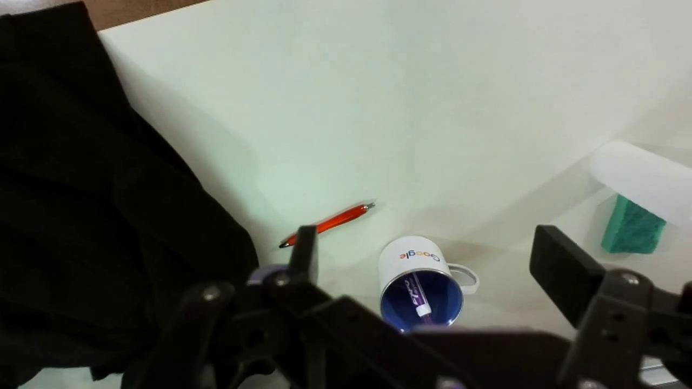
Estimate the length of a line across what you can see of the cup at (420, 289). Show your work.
Physical size ≈ 11.8 cm
Edges: (379, 258), (457, 317)
Apparent size = √((457 − 379)² + (317 − 258)²) = 98 px
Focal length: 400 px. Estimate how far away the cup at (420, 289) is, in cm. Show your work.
Depth = focal length × physical size ÷ apparent size = 400 × 11.8 ÷ 98 = 48.2 cm
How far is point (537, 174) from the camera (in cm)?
49.3
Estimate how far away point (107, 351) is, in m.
0.507
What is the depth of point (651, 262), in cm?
55.3
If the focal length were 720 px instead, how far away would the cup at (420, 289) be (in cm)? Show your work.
Depth = focal length × physical size ÷ apparent size = 720 × 11.8 ÷ 98 = 86.7 cm
